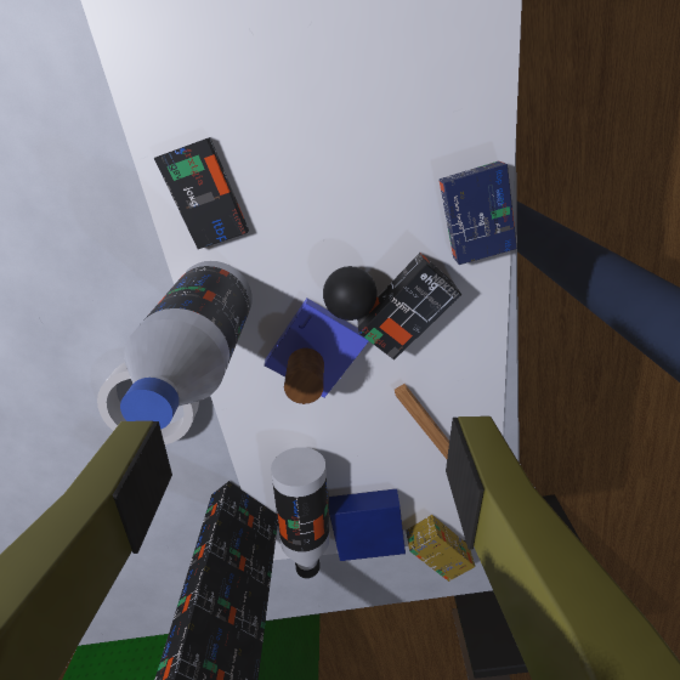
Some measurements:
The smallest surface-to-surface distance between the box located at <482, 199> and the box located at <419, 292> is 16 millimeters.
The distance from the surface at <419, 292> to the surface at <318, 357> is 113 millimeters.
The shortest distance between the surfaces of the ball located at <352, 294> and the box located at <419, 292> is 5 millimeters.
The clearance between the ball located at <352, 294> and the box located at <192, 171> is 78 millimeters.
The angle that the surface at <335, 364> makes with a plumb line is 90 degrees.
